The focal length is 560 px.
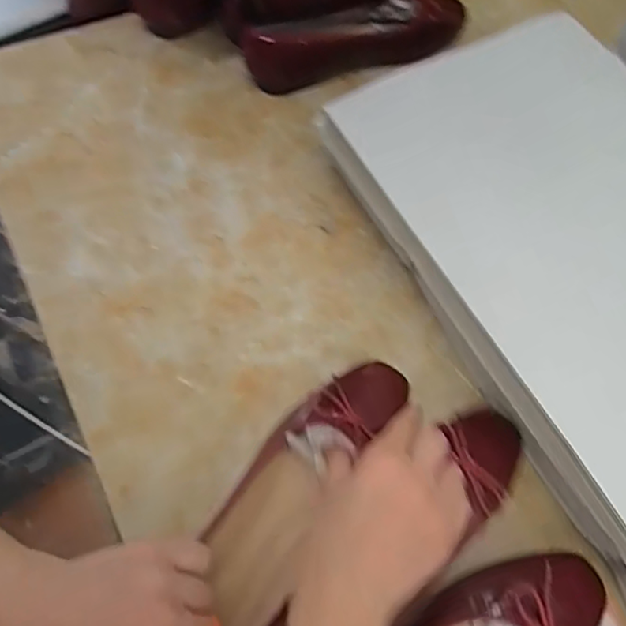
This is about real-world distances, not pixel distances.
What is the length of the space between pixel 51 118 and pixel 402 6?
36.0cm

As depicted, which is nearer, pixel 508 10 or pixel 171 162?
pixel 171 162

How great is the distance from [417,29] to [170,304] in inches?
14.13

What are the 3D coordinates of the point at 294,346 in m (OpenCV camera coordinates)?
(-0.013, 0.026, 0.464)

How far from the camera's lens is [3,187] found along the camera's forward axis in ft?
1.686

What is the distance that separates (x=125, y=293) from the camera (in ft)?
1.599

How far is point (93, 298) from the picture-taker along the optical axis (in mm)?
485

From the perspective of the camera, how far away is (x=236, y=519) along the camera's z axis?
1.314ft

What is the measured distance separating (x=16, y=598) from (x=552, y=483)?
1.122 feet

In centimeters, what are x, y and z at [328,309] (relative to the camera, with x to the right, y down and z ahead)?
(1.5, -0.5, 47.7)

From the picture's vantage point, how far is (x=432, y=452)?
362 mm

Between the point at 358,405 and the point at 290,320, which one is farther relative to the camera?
the point at 290,320

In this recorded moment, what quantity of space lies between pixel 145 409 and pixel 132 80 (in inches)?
13.16

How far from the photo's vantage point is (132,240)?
506mm

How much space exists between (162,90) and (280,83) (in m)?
0.117

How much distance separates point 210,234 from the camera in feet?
1.665

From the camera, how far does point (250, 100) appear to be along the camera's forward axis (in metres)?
0.559

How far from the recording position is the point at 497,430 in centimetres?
41.0

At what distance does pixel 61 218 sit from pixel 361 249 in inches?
10.17

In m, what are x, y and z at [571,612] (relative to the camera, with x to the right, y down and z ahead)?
(0.172, 0.197, 0.368)

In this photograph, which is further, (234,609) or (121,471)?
(121,471)

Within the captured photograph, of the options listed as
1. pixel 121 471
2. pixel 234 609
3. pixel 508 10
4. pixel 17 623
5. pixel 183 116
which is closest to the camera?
pixel 17 623

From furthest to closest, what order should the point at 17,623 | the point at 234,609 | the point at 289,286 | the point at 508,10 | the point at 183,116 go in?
the point at 508,10, the point at 183,116, the point at 289,286, the point at 234,609, the point at 17,623
